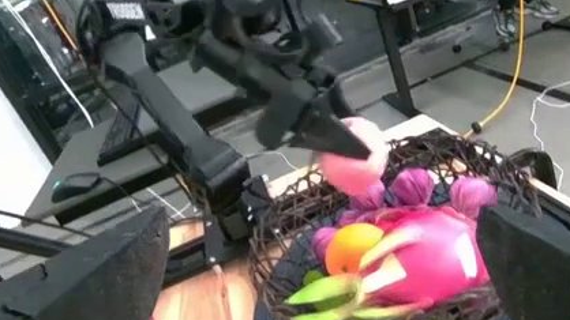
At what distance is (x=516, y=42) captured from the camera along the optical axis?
121.78 inches

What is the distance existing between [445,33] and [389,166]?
317.3cm

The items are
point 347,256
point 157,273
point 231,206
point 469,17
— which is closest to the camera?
point 157,273

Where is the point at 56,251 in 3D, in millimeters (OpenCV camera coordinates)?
(-327, 130, 635)

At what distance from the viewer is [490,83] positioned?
276.8cm

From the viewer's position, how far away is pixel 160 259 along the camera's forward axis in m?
0.101

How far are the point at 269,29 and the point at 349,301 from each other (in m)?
0.256

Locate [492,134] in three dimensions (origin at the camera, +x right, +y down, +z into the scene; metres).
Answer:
(1.075, -0.135, 2.266)

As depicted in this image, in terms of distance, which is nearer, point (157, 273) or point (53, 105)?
point (157, 273)

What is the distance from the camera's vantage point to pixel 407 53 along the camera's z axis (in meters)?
3.559

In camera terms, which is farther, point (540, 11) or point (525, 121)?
point (540, 11)

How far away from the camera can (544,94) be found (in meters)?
2.420

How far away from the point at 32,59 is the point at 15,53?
0.124m

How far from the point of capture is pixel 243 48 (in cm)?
41.8

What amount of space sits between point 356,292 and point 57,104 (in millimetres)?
3783

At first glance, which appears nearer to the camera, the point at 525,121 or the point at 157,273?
the point at 157,273

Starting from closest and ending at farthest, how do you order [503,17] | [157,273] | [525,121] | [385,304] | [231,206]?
[157,273] → [385,304] → [231,206] → [525,121] → [503,17]

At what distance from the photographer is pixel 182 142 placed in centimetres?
63.8

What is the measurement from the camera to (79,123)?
12.092 feet

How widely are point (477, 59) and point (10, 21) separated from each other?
3487mm

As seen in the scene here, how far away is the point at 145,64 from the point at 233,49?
0.274 meters

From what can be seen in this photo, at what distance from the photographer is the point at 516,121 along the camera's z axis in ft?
7.509

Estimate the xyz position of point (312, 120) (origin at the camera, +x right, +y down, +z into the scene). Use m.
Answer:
(0.026, -0.036, 0.403)
